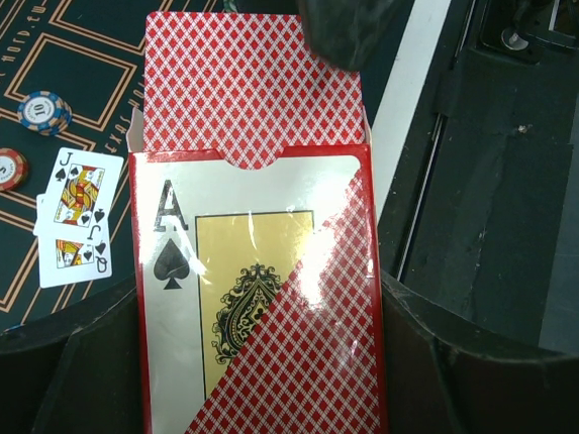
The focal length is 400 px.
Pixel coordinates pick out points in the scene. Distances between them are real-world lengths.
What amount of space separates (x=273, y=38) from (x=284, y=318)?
0.260ft

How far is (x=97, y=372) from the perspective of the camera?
0.08 meters

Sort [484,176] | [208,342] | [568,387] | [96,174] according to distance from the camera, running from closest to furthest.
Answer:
[568,387] → [208,342] → [96,174] → [484,176]

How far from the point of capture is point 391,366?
98mm

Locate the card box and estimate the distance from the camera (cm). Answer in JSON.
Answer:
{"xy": [265, 357], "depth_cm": 10.1}

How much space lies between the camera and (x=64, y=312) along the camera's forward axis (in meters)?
0.09

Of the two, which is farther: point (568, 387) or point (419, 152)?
point (419, 152)

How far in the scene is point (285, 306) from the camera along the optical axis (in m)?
0.10

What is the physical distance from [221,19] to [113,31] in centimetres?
36.3

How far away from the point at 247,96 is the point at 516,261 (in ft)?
1.18

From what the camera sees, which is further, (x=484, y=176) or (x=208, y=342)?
(x=484, y=176)

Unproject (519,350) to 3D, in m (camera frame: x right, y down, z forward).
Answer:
(0.039, 0.023, 0.068)

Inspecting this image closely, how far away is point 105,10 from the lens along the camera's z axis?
41.6cm

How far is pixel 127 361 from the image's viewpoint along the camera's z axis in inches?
3.72

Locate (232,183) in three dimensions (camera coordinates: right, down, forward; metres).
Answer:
(-0.015, -0.009, 0.105)

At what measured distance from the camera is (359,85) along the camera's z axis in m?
0.12

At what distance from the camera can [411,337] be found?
0.08 meters

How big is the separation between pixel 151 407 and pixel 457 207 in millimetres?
356
